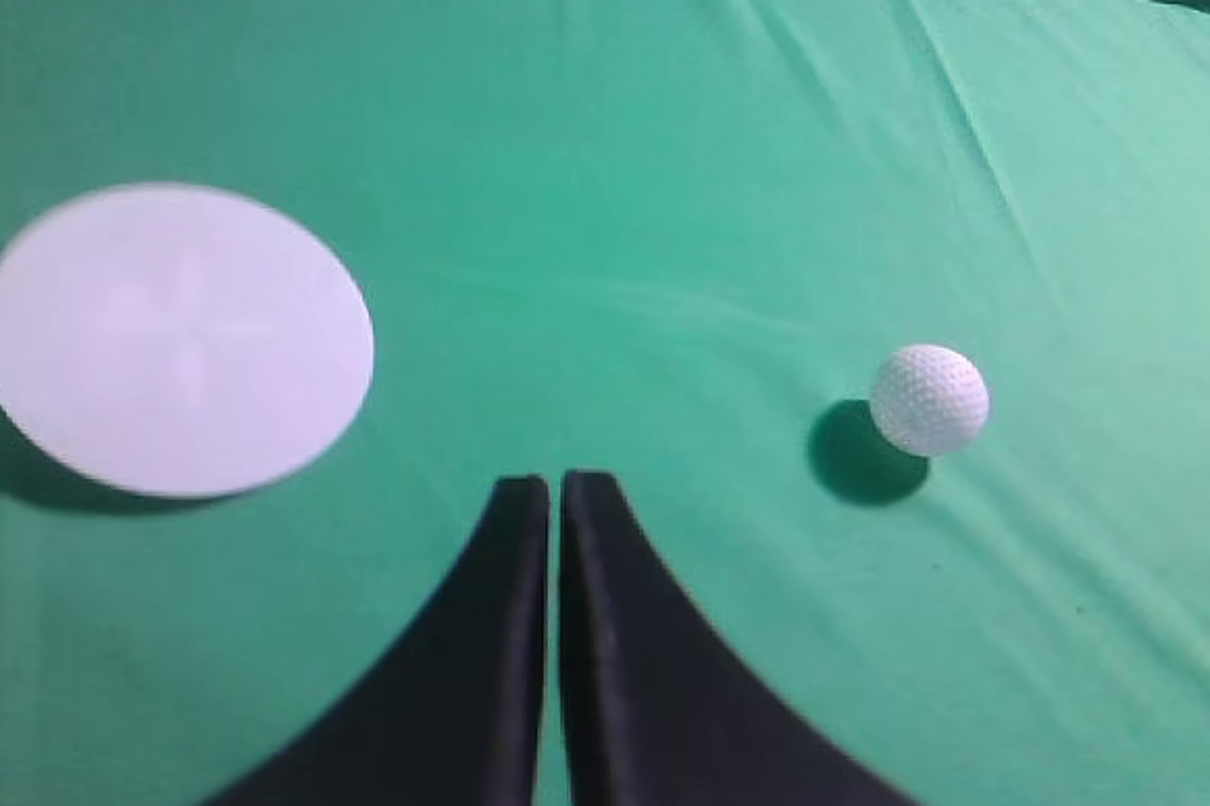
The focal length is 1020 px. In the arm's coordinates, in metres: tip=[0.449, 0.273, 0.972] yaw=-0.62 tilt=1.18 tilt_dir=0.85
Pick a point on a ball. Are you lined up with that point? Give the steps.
Ball: at (929, 400)
Going straight down, the gripper lands: below the picture
Gap right in the picture ≈ 0.166 m
Gap up in the picture ≈ 0.163 m
Picture right, in the arm's axes = (cos(yaw), sin(yaw)) = (cos(-0.62), sin(-0.62)) = (0.814, -0.581)
Picture up, in the arm's axes = (-sin(yaw), cos(yaw)) = (0.581, 0.814)
Move = gap right × picture right + gap up × picture up = 0.166 × (0.814, -0.581) + 0.163 × (0.581, 0.814) = (0.230, 0.036) m
Target = tip + move = (0.449, 0.273) + (0.230, 0.036) = (0.679, 0.309) m
Length of the move = √(0.230² + 0.036²) = 0.233 m
Lined up (within 0.02 m)? 0.233 ≥ 0.02, so no
